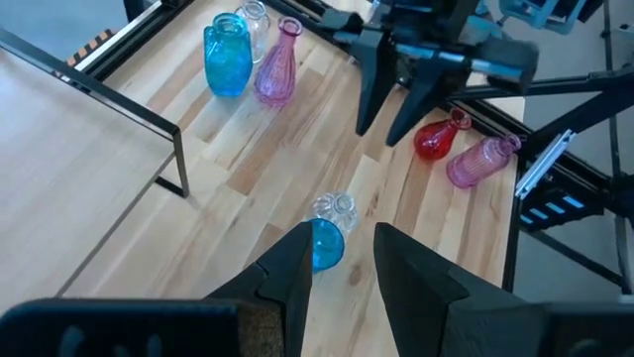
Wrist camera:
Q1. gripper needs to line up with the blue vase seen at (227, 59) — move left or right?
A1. left

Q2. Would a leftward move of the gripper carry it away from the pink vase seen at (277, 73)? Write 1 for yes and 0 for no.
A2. 0

